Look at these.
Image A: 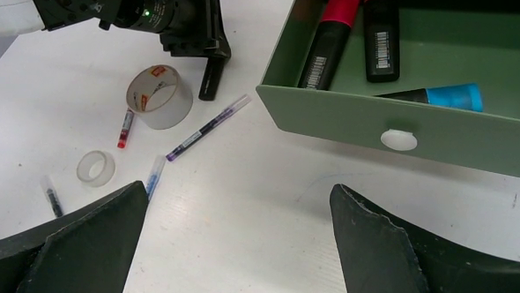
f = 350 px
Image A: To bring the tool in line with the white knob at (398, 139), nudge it right.
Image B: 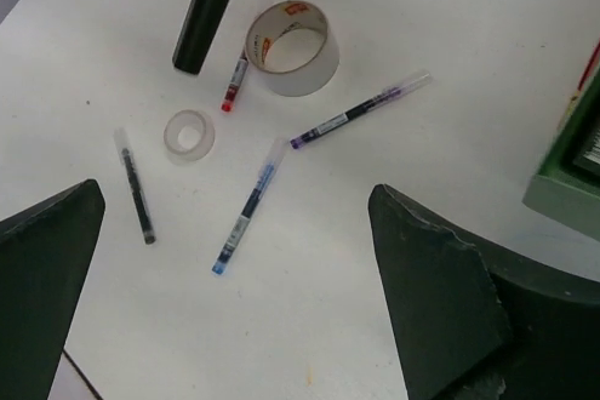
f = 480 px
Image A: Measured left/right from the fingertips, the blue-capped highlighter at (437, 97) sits 13.0 centimetres right.
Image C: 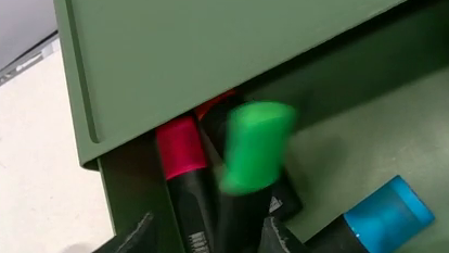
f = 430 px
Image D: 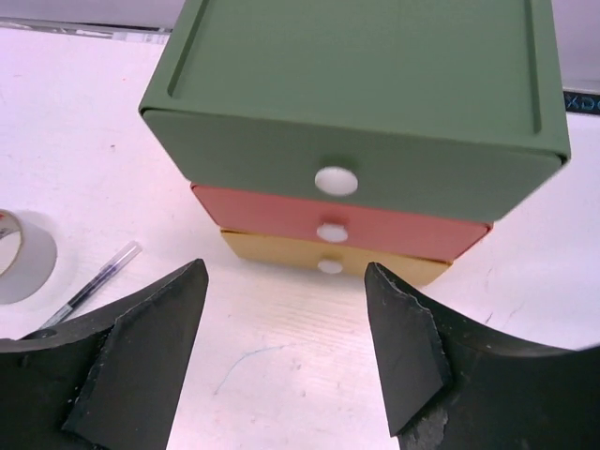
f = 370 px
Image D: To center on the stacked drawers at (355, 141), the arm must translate right.
